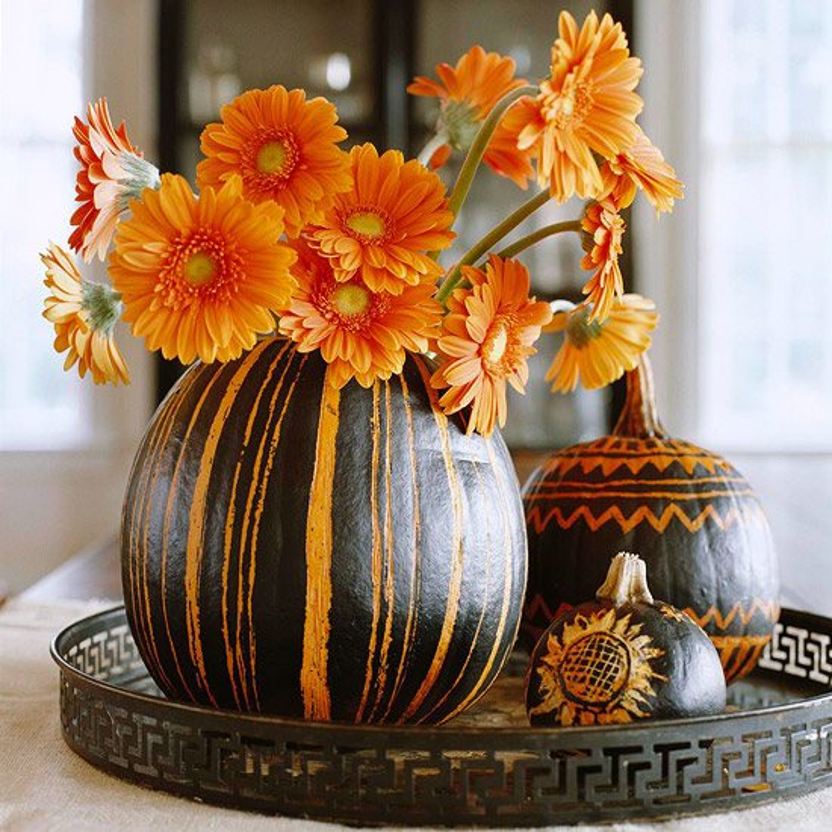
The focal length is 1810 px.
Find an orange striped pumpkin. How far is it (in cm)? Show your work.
Location: (321, 545)
Opposite edges: (130, 475), (518, 614)
Size in the image = √((518 - 130)² + (614 - 475)²) = 412 px
True size ≈ 21.7 cm
Depth = focal length × true size / size in the image = 1810 × 21.7 / 412 = 95.3 cm
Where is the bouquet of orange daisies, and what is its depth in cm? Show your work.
Location: (374, 230)
Opposite edges: (47, 271), (678, 194)
Size in the image = √((678 - 47)² + (271 - 194)²) = 636 px
True size ≈ 33.4 cm
Depth = focal length × true size / size in the image = 1810 × 33.4 / 636 = 95.1 cm
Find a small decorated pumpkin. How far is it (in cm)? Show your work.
Location: (658, 525)
Opposite edges: (540, 468), (776, 601)
Size in the image = √((776 - 540)² + (601 - 468)²) = 271 px
True size ≈ 16.9 cm
Depth = focal length × true size / size in the image = 1810 × 16.9 / 271 = 112.9 cm
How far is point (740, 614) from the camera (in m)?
1.122
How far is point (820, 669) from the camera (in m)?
1.196
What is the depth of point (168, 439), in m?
0.984
